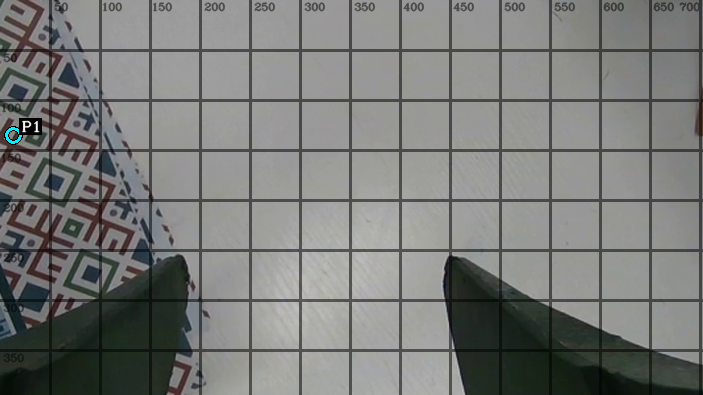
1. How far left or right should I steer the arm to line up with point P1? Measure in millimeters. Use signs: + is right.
-187
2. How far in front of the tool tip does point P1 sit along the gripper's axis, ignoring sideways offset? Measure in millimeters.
154
